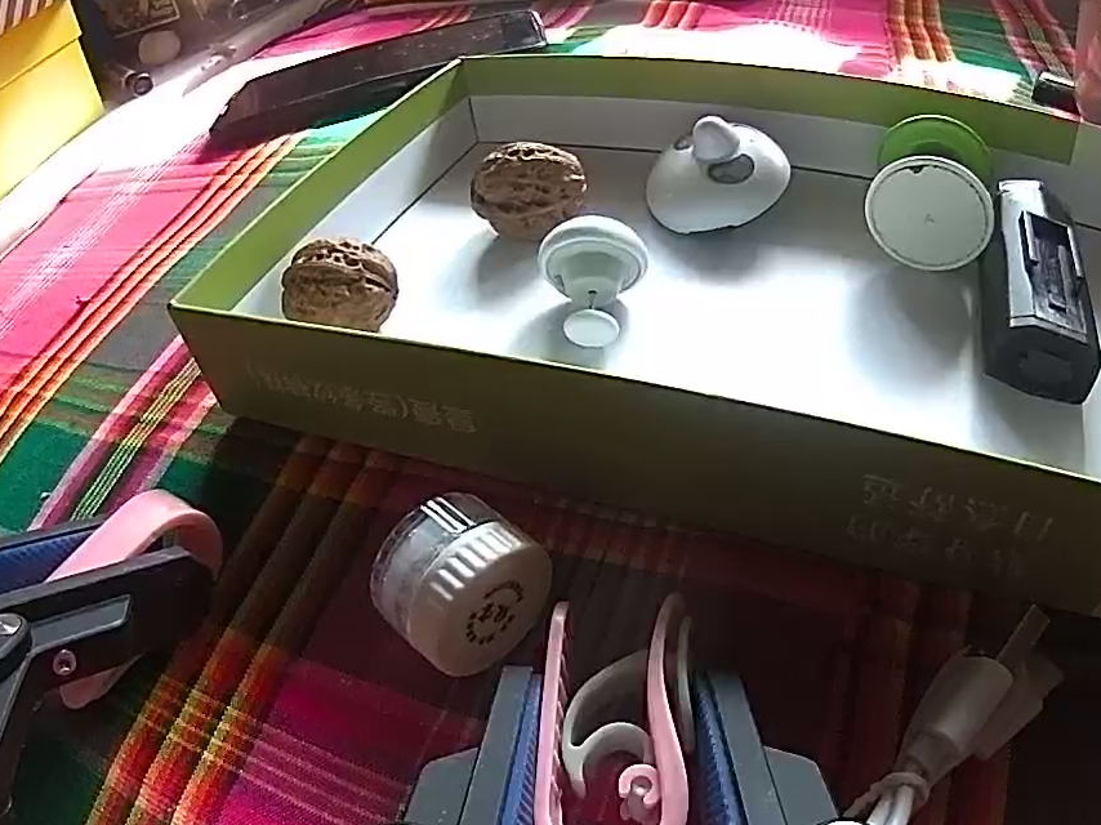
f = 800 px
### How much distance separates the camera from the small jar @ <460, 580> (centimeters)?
11.8 cm

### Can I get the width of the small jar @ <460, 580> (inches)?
1.1 in

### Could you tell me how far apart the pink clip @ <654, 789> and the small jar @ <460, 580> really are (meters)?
0.042 m

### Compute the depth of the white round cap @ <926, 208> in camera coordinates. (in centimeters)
18.0 cm

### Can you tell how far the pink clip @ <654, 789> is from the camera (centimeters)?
10.3 cm

